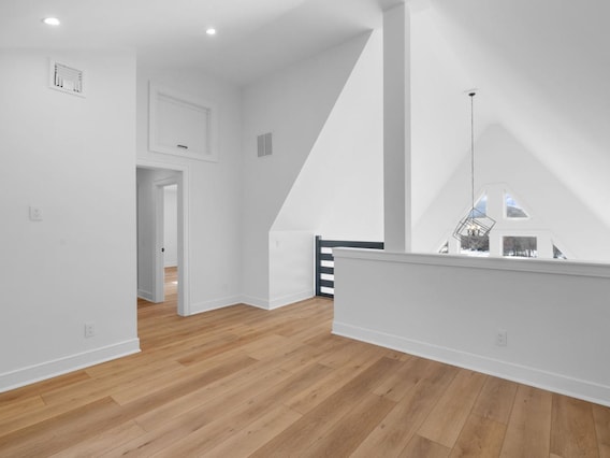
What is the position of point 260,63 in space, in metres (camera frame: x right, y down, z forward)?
(-0.60, -2.23, 4.29)

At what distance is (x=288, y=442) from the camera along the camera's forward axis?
1864 mm

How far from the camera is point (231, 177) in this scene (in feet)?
16.3

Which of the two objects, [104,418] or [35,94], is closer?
[104,418]

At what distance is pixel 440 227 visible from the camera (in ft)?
26.8

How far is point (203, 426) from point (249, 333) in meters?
1.72

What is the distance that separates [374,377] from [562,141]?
3705 millimetres

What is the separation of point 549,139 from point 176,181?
17.3 ft

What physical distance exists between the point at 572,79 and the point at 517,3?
721 millimetres

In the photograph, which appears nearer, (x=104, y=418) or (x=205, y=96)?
(x=104, y=418)

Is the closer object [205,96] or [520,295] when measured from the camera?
[520,295]

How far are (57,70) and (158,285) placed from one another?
11.1 feet

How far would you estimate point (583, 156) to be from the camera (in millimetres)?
3627

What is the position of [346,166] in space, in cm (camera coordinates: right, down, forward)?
(67, -101, 508)

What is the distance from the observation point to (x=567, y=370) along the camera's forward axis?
2.34 m

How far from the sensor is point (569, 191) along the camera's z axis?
6.48 metres

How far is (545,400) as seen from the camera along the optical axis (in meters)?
2.26

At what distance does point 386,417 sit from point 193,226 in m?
3.48

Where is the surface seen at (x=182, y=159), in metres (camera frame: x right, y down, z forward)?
(-1.69, -0.95, 4.38)

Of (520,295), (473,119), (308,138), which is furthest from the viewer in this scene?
(473,119)

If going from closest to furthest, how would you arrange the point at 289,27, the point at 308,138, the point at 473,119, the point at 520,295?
the point at 520,295 → the point at 289,27 → the point at 308,138 → the point at 473,119

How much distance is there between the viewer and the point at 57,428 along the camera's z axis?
205 centimetres

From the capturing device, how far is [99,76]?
3038mm
